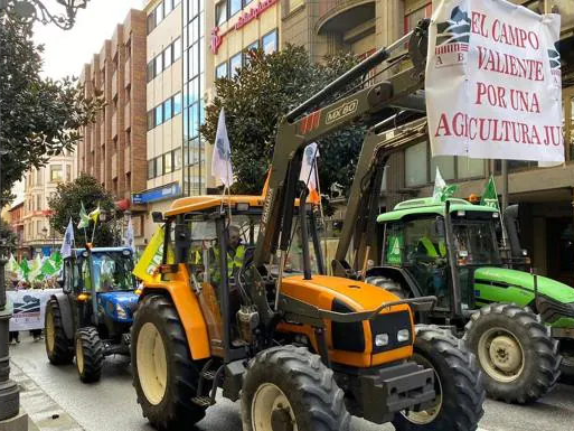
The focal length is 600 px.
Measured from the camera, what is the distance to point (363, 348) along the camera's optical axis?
480 cm

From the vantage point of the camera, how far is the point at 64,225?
120 ft

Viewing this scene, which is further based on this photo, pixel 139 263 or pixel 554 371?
pixel 139 263

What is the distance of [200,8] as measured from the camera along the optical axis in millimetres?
33679

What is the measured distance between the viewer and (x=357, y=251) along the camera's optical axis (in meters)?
6.76

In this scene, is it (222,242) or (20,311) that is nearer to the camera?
(222,242)

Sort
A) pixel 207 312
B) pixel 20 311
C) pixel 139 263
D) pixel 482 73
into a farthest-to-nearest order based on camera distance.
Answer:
pixel 20 311, pixel 139 263, pixel 207 312, pixel 482 73

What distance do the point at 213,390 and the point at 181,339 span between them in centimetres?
62

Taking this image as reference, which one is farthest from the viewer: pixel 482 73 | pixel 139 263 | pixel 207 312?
pixel 139 263

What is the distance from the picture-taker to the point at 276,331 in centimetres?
556

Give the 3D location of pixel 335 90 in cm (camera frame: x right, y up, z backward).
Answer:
(40, 104, -497)

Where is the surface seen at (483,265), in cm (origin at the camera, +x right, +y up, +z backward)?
(281, -72, -850)

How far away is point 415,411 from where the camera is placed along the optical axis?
16.0 ft

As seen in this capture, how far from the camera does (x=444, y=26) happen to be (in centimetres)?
413

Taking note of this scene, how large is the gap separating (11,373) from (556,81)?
10.1 meters

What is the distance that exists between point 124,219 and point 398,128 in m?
35.8

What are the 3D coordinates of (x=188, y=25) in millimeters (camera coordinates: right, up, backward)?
(-5783, 11180, -35420)

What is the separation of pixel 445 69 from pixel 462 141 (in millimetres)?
509

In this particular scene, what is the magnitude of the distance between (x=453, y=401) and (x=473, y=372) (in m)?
0.31

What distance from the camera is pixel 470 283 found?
8405mm

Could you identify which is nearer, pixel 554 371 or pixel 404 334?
pixel 404 334

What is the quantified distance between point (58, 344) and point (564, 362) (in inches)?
336

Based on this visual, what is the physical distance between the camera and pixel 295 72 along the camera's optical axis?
14.6 metres
